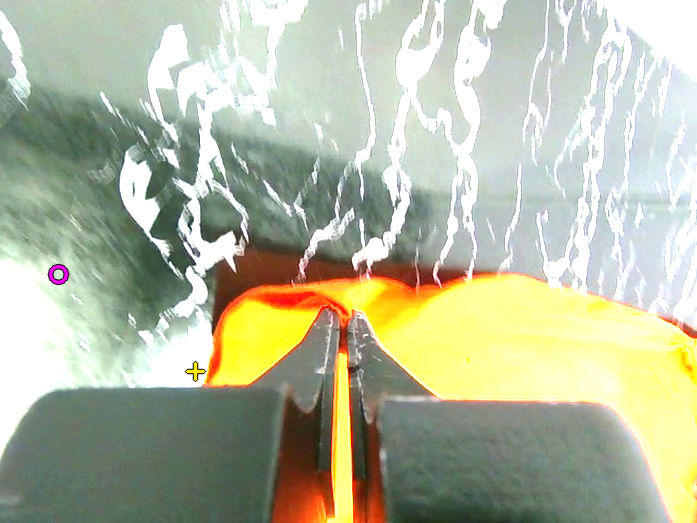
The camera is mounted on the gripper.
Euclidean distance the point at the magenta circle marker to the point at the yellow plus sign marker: 0.067 meters
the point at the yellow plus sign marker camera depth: 0.188 meters
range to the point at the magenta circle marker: 0.157 meters
